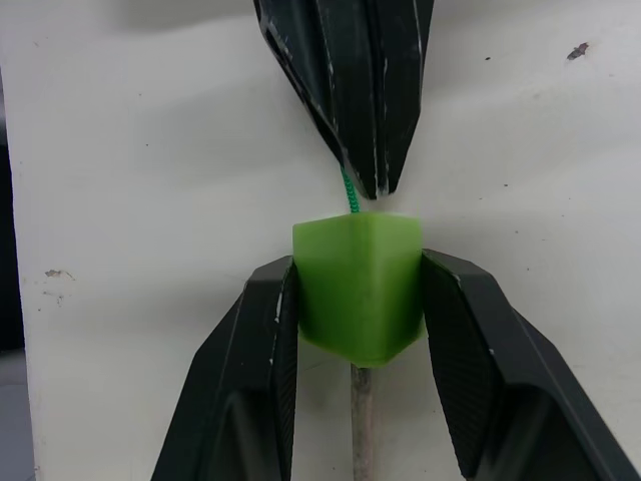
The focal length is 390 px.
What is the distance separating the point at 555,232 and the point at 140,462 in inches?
4.71

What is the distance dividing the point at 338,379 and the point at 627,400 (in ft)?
0.232

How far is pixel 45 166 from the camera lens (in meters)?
0.108

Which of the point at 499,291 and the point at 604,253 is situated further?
the point at 604,253

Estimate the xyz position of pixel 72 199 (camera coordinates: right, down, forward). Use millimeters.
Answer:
(-68, -10, 106)

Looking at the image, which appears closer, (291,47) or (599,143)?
(291,47)

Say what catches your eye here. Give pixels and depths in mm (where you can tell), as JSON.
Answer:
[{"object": "light green block", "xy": [359, 286], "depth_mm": 79}, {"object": "lace", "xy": [350, 193]}]

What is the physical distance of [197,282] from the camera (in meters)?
0.102

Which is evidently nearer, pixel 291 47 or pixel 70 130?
pixel 291 47

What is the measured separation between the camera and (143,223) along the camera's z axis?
0.105m

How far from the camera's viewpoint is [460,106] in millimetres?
106

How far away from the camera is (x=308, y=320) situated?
91 millimetres

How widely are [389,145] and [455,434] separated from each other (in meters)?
0.057

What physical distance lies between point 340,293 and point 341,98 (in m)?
0.039

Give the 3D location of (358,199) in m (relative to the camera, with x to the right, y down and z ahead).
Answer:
(0.010, -0.010, 0.103)

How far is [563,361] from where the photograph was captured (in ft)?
0.199

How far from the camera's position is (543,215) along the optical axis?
0.101 m

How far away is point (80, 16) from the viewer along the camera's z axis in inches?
4.50
